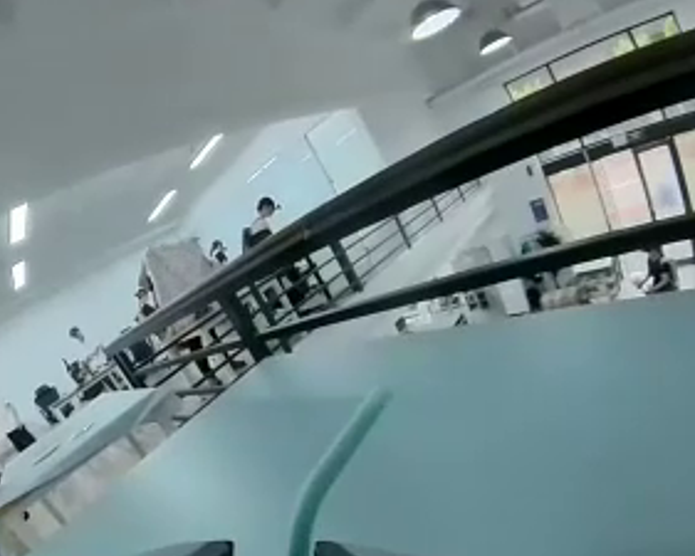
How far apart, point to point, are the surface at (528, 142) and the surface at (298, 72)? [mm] 4689 millimeters
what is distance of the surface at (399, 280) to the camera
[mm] 4830 millimeters
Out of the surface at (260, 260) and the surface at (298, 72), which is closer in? the surface at (260, 260)
